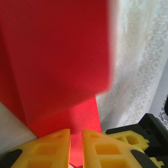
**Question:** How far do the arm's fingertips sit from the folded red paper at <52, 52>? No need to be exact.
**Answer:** About 60 mm from the folded red paper at <52, 52>.

